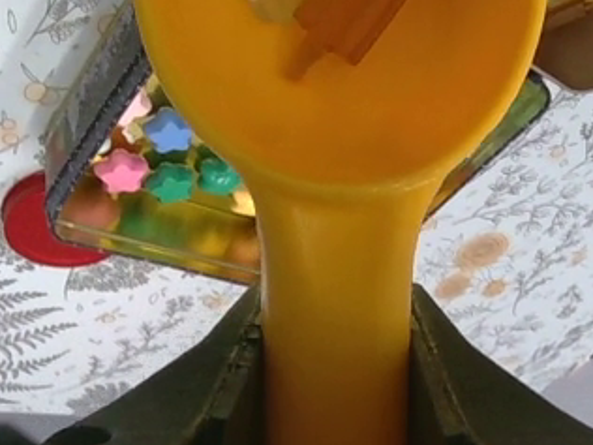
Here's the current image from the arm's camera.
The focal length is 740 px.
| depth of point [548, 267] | 55 cm. |
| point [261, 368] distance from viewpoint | 11 cm. |
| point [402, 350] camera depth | 11 cm. |
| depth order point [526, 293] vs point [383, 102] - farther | Point [526, 293]. |
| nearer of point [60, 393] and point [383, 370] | Point [383, 370]. |
